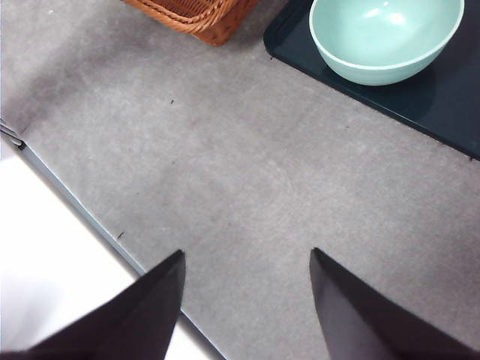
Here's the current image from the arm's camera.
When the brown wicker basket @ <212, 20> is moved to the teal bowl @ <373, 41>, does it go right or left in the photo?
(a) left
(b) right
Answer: b
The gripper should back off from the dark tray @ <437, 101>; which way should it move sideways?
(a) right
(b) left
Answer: b
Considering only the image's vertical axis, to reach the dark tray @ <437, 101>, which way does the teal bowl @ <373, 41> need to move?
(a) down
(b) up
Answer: a
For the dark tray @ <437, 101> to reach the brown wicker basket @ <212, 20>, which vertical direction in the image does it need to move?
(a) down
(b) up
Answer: b
